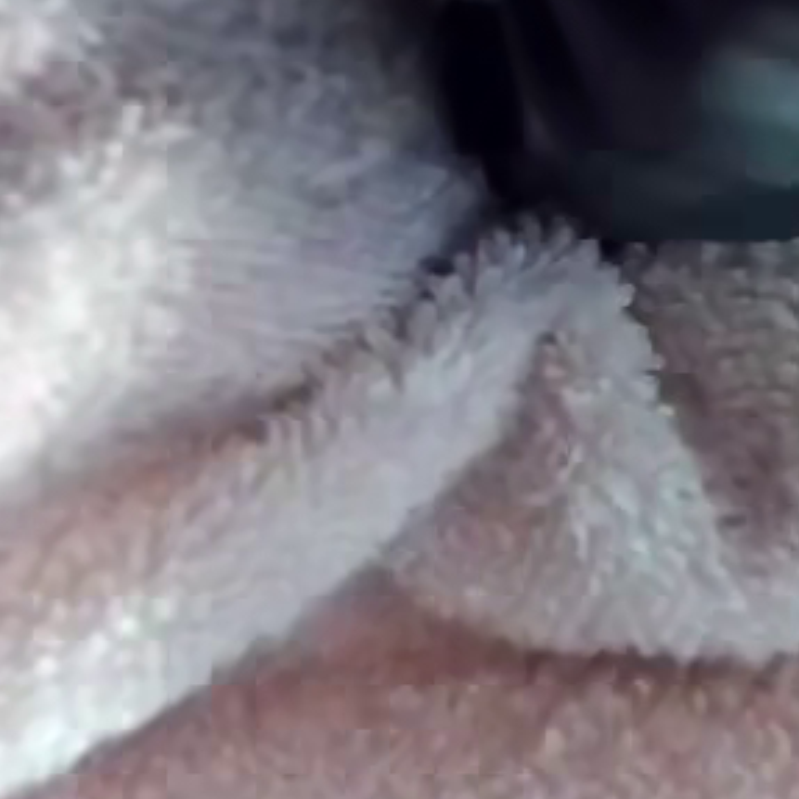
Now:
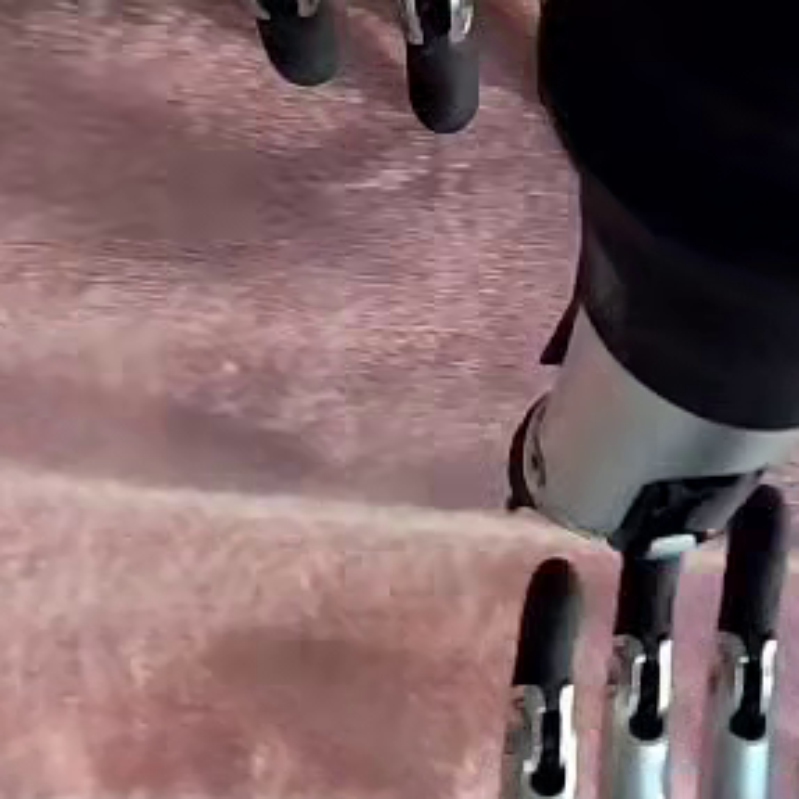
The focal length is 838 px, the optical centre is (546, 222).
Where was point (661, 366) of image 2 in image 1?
on the gripper
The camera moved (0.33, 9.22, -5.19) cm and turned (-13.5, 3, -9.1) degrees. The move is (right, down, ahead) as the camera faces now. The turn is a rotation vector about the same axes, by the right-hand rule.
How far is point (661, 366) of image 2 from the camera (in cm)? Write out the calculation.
Same point in image 1: it moves with the camera, so can't triangulate
Depth ≈ 8.4 cm
